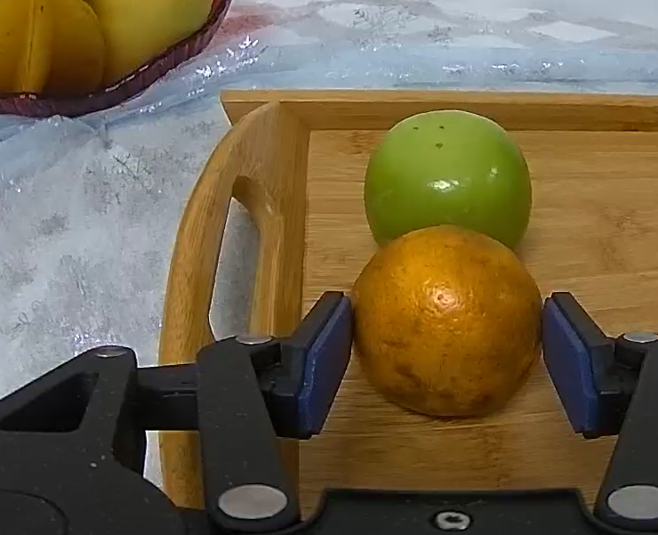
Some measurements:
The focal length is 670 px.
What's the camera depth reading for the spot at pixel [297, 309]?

The spot at pixel [297, 309] sits about 0.23 metres away.

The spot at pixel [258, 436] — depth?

That's 0.08 metres.

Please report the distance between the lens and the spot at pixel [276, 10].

Roughly 0.54 metres.

